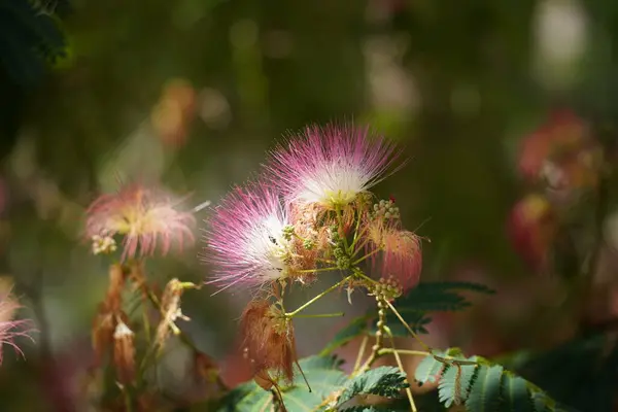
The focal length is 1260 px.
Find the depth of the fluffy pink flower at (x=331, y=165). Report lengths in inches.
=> 18.0
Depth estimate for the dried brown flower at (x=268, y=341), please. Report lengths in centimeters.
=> 44.6
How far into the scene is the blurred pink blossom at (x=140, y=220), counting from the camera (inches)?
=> 20.4
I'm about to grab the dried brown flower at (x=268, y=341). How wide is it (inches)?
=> 0.7
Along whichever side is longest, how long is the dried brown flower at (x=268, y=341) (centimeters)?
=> 2.8
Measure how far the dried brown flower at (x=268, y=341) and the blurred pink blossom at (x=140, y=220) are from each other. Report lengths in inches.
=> 3.9
